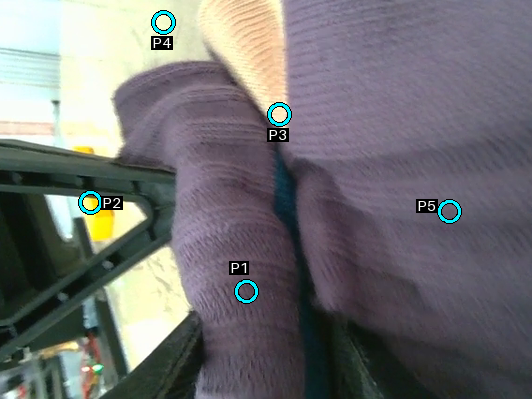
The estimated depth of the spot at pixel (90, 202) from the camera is 30.3 centimeters.
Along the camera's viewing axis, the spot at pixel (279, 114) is 9.5 centimeters out.
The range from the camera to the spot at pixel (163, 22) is 18.0 centimeters.
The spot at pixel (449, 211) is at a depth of 7.1 centimeters.
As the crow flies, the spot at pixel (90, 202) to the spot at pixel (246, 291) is 26.7 centimeters.
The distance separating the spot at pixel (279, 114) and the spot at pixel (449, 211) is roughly 4.7 centimeters.
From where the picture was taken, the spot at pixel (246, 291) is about 7.6 centimeters away.
